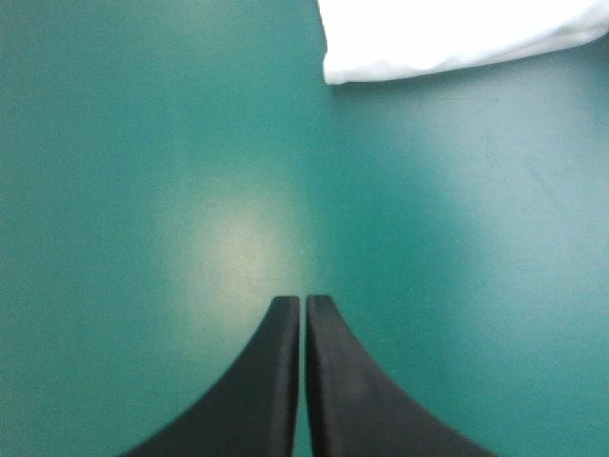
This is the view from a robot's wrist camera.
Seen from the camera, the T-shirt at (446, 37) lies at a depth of 0.239m.
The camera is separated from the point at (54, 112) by 0.317m.
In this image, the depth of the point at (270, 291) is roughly 0.288m.
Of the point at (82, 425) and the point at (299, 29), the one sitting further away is the point at (82, 425).
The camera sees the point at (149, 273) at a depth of 0.308m.
